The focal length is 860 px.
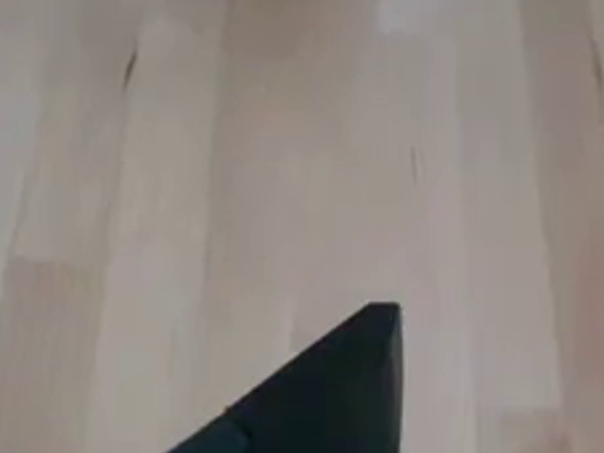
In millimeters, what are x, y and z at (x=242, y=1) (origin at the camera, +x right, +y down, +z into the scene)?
(-35, -141, 548)

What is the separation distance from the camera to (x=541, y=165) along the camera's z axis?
504mm

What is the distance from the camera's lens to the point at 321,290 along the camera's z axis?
0.464 meters

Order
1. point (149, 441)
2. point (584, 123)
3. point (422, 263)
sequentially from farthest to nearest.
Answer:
1. point (584, 123)
2. point (422, 263)
3. point (149, 441)

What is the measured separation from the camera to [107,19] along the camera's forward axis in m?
0.536

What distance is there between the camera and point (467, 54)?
53.9cm

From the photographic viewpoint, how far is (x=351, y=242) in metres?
0.476

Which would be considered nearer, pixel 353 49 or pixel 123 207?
pixel 123 207

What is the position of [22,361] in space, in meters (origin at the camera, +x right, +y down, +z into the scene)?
(-0.131, 0.064, 0.441)

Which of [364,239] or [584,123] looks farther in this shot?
[584,123]

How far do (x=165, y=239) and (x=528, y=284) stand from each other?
0.198 metres

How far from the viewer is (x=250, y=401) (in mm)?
80

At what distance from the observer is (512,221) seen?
48.6cm

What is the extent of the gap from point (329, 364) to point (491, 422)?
1.213 feet

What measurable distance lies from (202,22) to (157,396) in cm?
23.1

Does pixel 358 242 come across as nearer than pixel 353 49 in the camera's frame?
Yes

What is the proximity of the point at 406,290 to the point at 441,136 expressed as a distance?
10.3cm

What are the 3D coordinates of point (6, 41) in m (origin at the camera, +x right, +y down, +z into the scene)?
(-0.166, -0.107, 0.525)

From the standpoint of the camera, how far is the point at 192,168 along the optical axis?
493 millimetres

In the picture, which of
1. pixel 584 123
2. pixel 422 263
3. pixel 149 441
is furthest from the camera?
pixel 584 123

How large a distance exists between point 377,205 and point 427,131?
0.199 feet

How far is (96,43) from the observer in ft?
1.731
